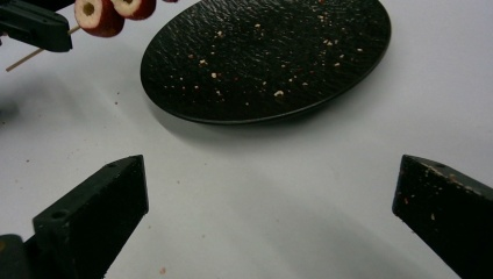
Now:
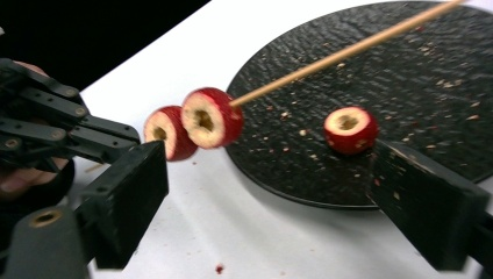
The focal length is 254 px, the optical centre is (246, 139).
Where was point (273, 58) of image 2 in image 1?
[201, 15]
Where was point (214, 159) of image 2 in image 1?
[135, 100]
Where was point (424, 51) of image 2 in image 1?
[321, 19]
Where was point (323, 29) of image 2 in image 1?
out of view
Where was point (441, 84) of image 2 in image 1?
[325, 43]
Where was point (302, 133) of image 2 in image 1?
[214, 76]
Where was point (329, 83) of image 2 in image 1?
[245, 39]
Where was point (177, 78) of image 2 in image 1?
hidden
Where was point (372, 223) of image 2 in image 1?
[256, 143]
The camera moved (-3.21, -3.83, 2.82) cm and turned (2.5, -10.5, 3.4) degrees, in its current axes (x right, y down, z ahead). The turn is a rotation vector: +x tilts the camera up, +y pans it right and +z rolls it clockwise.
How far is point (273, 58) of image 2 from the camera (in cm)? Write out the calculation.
Same point in image 1: (201, 15)
Lens distortion: small
Corrected for the turn = (201, 15) rotated by (-2.5, 10.5, -3.4) degrees = (242, 32)
Parallax in x = 242 - 273 = -31 px
Pixels from centre = 242 - 246 = -4 px
Depth = (focal length · move right - pixels from centre · move ahead) / parallax = (254 · (-3.21) - (-4) · 2.82) / (-31) = (-815.34 - (-11.28)) / (-31) = -804.06 / (-31) = 25.9 cm
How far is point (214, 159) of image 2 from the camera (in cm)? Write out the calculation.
Same point in image 1: (135, 100)
Lens distortion: small
Corrected for the turn = (135, 100) rotated by (-2.5, 10.5, -3.4) degrees = (186, 118)
Parallax in y = 118 - 159 = -41 px
Pixels from centre = 118 - 139 = -21 px
Depth = (focal length · move down - pixels from centre · move ahead) / parallax = (254 · (-3.83) - (-21) · 2.82) / (-41) = (-972.82 - (-59.22)) / (-41) = -913.6 / (-41) = 22.3 cm
